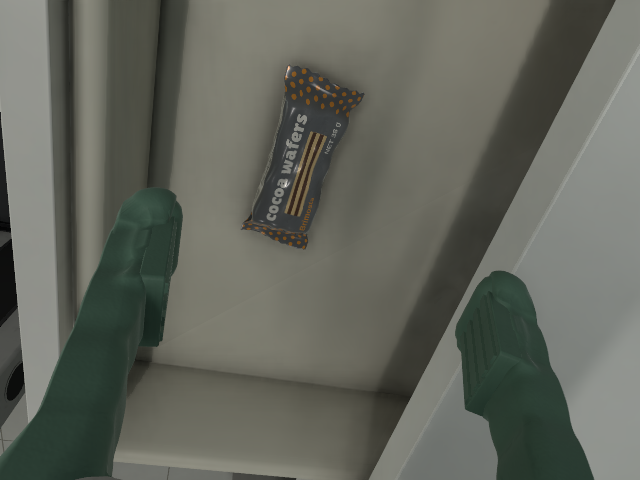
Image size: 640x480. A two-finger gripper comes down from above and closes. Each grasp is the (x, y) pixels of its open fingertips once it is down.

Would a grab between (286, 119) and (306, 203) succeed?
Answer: No

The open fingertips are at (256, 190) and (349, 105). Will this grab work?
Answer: No

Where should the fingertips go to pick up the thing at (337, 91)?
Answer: [[253, 150], [338, 176]]

